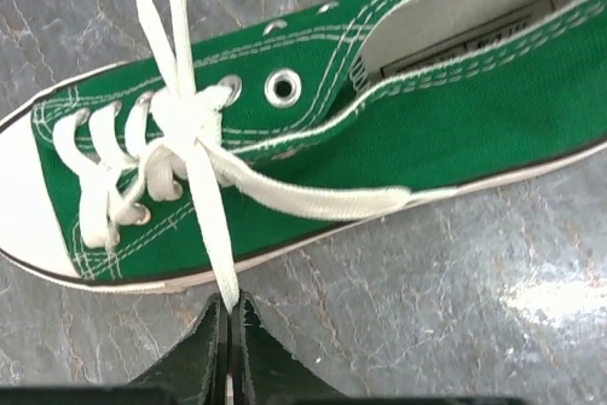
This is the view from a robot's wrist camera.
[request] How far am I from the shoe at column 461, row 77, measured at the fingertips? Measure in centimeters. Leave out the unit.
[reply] 9
